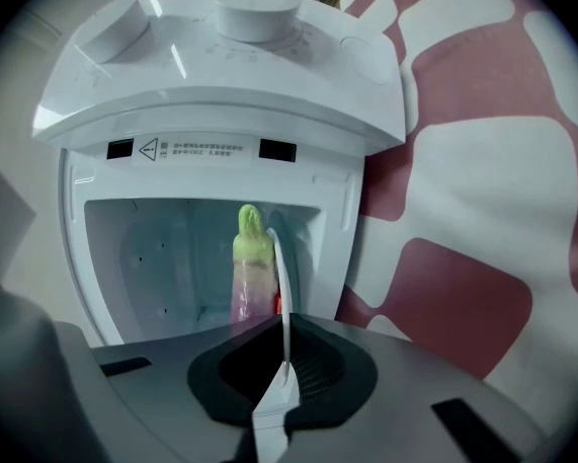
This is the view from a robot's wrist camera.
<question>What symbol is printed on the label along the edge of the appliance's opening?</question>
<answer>The label has a triangular warning symbol next to some small printed text.</answer>
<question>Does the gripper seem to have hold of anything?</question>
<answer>There is a thin white piece between the gripper's dark fingers, but it's unclear whether it's a held object or part of the gripper.</answer>
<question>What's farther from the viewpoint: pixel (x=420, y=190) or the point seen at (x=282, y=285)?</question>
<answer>the point seen at (x=282, y=285)</answer>
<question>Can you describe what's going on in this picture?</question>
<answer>A gripper is reaching toward an open white appliance with round knobs on one side. Inside its pale cavity is an elongated object with a green top and a whitish-purple body. A maroon and white patterned cloth lies beside the appliance.</answer>
